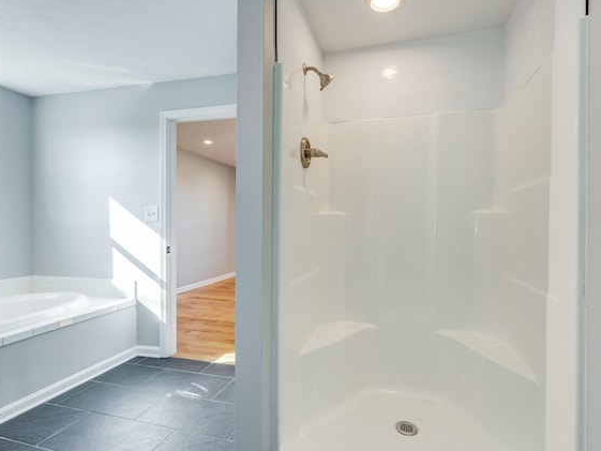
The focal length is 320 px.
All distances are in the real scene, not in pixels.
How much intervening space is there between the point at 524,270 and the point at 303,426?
117 cm

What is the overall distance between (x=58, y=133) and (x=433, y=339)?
3.52 meters

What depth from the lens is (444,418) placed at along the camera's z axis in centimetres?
155

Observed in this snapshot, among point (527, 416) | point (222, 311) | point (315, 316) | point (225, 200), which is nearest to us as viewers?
point (527, 416)

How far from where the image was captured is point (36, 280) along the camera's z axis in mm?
3025

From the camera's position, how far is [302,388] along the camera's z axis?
4.57 ft

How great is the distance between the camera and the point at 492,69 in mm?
1755

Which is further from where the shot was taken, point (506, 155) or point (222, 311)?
point (222, 311)

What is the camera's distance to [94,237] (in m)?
2.88

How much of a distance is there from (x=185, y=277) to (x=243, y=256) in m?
4.47

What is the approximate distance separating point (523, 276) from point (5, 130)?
3991mm

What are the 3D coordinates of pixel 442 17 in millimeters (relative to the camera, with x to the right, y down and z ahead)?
(766, -1115, 1679)

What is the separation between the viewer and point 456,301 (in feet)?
5.68

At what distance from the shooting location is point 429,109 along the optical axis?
1863 mm

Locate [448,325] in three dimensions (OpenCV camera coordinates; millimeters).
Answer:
(824, 554, 1739)

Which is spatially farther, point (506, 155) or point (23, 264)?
point (23, 264)

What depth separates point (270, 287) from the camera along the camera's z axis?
1227 millimetres

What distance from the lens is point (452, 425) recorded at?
1.49 m

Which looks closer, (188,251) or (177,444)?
(177,444)

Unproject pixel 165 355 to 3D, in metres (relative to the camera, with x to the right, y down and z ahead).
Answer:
(-1.10, 1.06, 2.65)

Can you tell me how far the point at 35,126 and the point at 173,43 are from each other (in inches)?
73.5

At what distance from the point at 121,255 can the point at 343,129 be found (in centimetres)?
217

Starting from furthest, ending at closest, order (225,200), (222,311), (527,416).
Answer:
(225,200)
(222,311)
(527,416)
